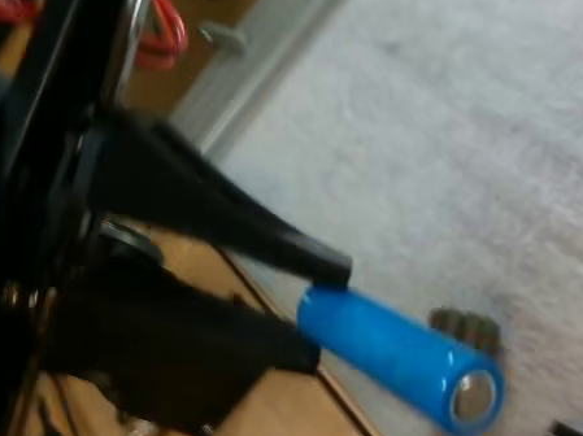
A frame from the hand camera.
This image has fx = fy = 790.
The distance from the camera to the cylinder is eighteen centimetres.
